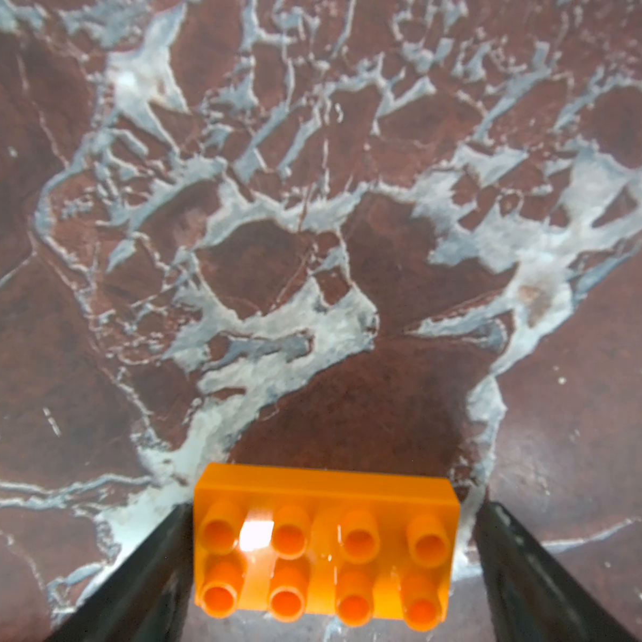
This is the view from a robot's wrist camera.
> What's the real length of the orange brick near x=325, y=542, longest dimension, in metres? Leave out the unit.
0.058
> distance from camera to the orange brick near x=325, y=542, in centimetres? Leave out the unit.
8.4
